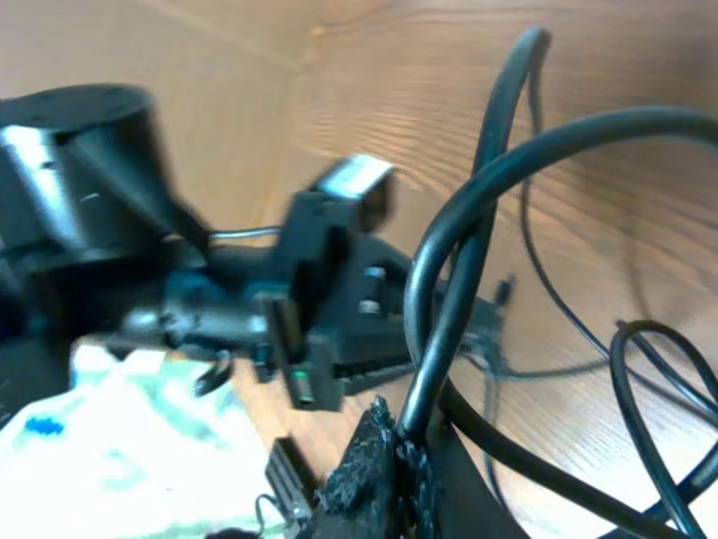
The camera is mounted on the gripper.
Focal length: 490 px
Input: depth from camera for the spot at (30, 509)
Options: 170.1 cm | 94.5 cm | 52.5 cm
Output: 94.5 cm
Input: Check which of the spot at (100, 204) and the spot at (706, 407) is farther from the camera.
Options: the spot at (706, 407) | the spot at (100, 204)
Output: the spot at (706, 407)
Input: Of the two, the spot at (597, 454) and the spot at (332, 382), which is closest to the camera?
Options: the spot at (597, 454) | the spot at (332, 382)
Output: the spot at (332, 382)
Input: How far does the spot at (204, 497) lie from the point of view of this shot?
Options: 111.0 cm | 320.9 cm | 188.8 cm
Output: 111.0 cm
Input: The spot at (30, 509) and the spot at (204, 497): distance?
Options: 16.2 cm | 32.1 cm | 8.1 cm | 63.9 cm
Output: 32.1 cm
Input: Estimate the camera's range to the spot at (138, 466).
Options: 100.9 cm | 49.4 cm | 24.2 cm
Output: 100.9 cm
